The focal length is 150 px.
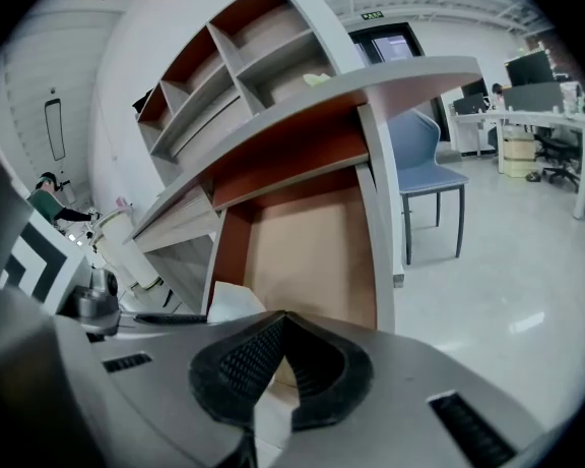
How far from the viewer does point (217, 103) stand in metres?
0.47

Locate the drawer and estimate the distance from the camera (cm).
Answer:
(316, 244), 18.0 cm

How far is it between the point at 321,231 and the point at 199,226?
20.7cm

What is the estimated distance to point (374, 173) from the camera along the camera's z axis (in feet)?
0.39

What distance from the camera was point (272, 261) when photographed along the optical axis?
203 millimetres

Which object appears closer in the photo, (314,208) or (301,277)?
(301,277)

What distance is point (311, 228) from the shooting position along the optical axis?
19.1 cm

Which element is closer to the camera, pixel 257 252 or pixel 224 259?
pixel 224 259

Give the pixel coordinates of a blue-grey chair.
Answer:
(420, 158)

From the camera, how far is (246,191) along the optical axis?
174 mm

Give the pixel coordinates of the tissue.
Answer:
[232, 301]

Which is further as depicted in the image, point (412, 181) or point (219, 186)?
point (412, 181)

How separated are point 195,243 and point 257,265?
2.271ft

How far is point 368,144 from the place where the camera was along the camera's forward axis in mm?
110

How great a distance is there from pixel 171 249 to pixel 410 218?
5.389ft

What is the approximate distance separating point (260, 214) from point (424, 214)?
4.647ft

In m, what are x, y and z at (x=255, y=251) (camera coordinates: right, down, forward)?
(-0.056, 0.027, 0.225)

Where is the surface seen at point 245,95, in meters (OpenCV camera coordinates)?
(-0.134, -0.409, 0.346)

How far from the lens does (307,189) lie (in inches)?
7.81

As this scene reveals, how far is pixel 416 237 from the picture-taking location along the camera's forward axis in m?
0.93
